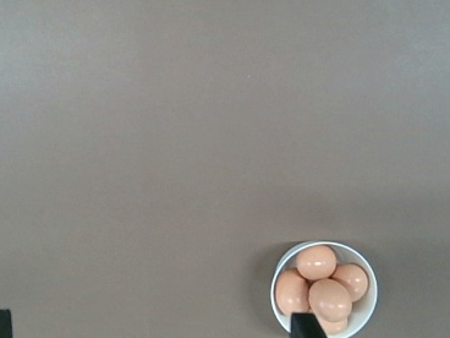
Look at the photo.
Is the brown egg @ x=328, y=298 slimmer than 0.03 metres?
nope
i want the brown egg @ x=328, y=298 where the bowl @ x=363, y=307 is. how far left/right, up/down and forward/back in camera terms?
0.048 metres to the right, then 0.020 metres down, then 0.028 metres forward
